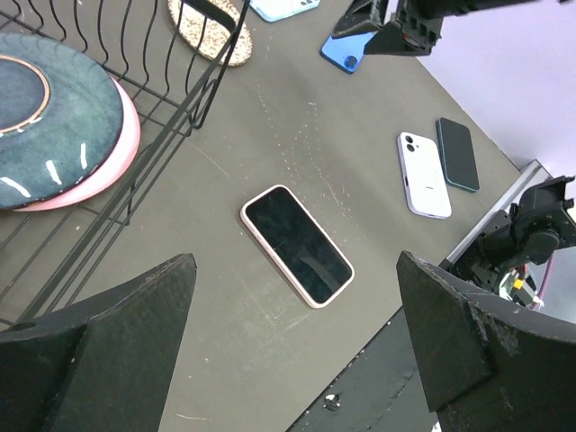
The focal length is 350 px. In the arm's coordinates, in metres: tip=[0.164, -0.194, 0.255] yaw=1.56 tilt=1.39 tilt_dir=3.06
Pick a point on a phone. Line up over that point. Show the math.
Phone: at (297, 243)
Spot straight below the gripper: (209, 346)
Gap right in the image ~ 0.089 m
Gap up in the image ~ 0.122 m
Image right, in the arm's axes = (cos(yaw), sin(yaw)) = (cos(1.56), sin(1.56)) = (0.011, 1.000)
Image up, in the arm's axes = (-sin(yaw), cos(yaw)) = (-1.000, 0.011)
Move = gap right * image right + gap up * image up = 0.089 * (0.011, 1.000) + 0.122 * (-1.000, 0.011) = (-0.121, 0.090) m
New position = tip + move = (0.164, -0.194) + (-0.121, 0.090) = (0.043, -0.104) m
Distance to move = sqrt((-0.121)**2 + 0.090**2) = 0.151 m
Lined up to begin with (within 0.02 m)? 0.151 >= 0.02, so no
